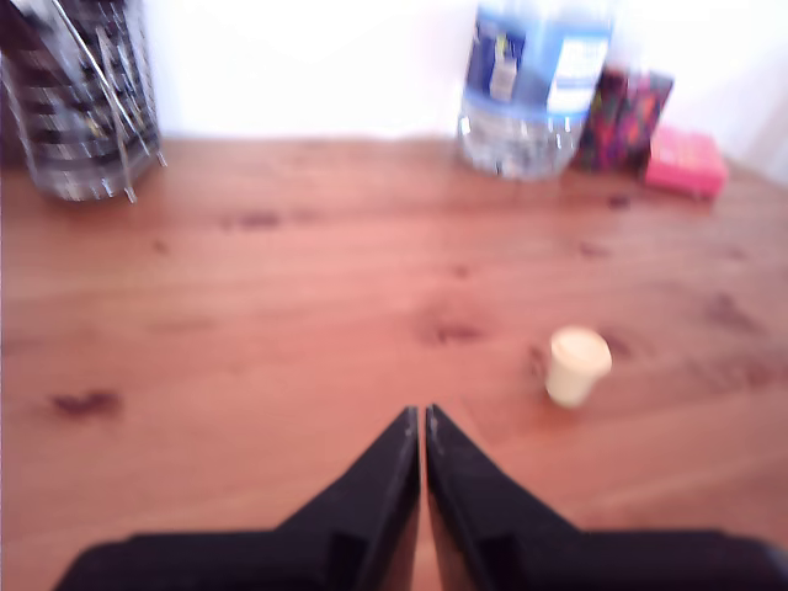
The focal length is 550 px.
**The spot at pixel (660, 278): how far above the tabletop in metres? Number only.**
0.000

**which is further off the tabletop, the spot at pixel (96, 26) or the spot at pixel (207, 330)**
spot at pixel (96, 26)

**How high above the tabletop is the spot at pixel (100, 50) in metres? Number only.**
0.130

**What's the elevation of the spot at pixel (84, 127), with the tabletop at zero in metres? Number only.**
0.071

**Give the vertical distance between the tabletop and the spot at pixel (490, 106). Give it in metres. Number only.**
0.079

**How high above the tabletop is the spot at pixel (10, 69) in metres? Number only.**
0.120

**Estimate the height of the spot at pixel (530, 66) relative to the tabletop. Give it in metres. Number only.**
0.131

